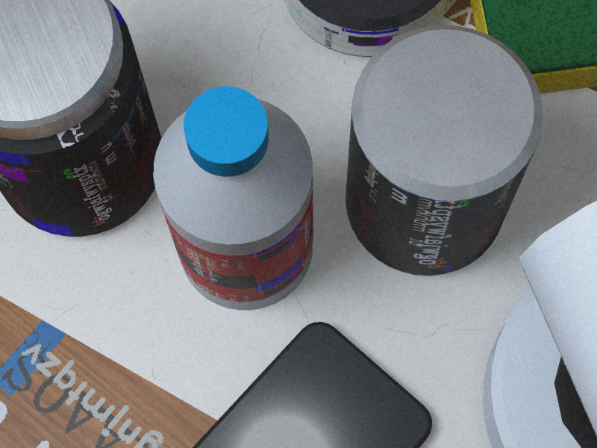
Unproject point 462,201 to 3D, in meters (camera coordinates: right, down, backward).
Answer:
(0.062, -0.008, -0.473)

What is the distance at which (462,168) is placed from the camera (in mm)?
470

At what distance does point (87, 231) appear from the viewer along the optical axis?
568mm

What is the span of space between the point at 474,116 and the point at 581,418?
0.126m

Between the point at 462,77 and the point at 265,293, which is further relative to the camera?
the point at 265,293

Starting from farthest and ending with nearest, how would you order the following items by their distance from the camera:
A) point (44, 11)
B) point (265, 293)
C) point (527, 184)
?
point (527, 184) > point (265, 293) > point (44, 11)

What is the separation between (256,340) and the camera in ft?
1.844

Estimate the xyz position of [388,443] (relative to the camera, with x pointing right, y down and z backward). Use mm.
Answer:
(39, 95, -538)

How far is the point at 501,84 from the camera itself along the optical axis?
48.1 centimetres

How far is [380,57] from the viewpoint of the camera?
0.485 m

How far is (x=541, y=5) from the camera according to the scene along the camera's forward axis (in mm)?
580

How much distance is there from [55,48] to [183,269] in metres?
0.141

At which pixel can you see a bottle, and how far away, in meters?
(237,198), 0.460 meters

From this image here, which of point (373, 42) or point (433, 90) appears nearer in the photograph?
point (433, 90)

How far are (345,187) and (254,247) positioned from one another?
114mm

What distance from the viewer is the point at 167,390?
0.555 metres

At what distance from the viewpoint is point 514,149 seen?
0.472m

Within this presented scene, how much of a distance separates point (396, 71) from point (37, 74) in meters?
0.137
